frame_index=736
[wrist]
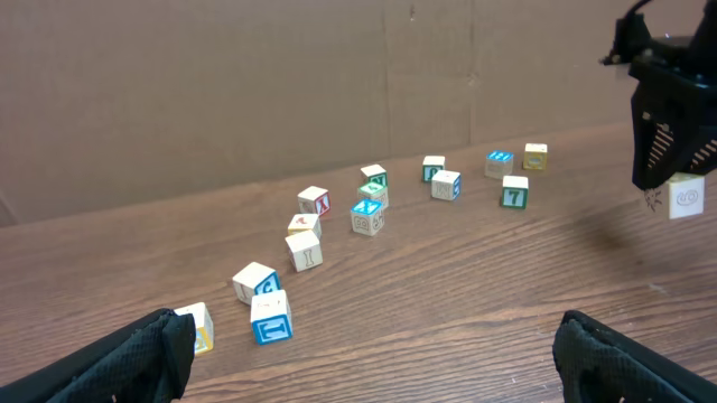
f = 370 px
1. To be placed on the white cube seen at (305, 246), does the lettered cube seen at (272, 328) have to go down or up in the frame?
Up
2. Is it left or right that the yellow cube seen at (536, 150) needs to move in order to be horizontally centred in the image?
Left
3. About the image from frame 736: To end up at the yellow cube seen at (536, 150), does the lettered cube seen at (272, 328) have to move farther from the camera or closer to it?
Farther
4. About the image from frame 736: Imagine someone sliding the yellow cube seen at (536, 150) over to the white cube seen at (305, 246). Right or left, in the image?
Left
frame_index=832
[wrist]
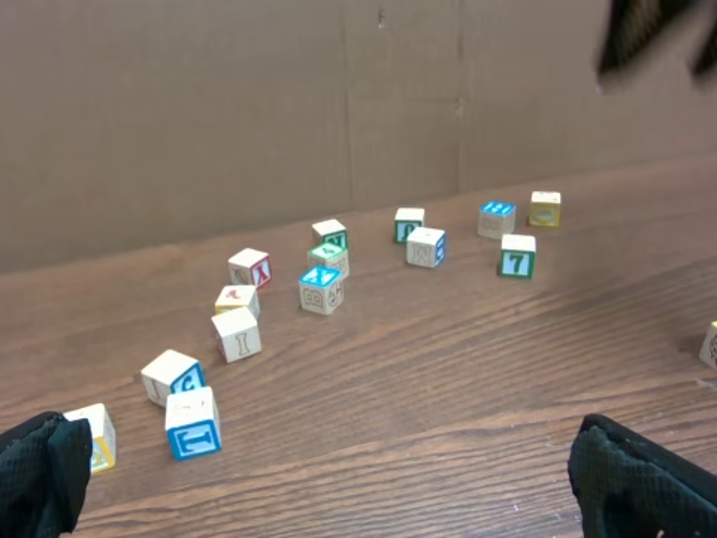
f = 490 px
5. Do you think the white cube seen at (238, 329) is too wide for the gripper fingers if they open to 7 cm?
No
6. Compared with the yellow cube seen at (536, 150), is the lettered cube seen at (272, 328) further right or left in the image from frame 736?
Left
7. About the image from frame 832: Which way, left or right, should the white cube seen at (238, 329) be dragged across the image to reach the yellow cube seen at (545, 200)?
Right
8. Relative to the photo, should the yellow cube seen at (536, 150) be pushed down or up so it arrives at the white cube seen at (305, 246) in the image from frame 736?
Down
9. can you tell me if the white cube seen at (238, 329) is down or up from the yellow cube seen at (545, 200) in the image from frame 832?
Down
